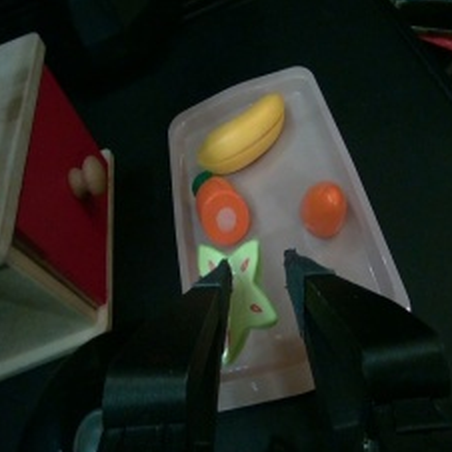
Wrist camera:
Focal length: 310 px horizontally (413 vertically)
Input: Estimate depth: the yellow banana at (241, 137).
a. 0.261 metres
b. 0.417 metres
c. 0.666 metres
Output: a
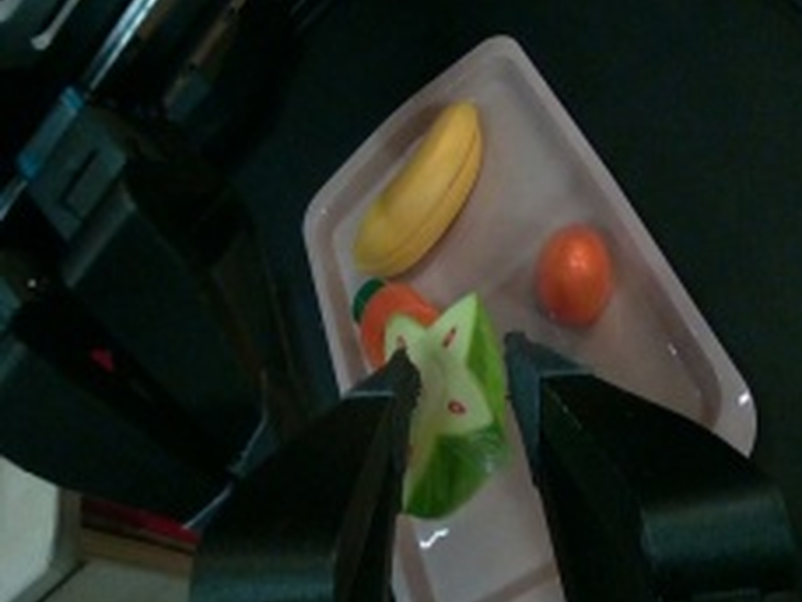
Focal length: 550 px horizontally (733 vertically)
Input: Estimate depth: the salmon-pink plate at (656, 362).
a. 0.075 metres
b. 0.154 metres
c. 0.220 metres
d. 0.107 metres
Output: c
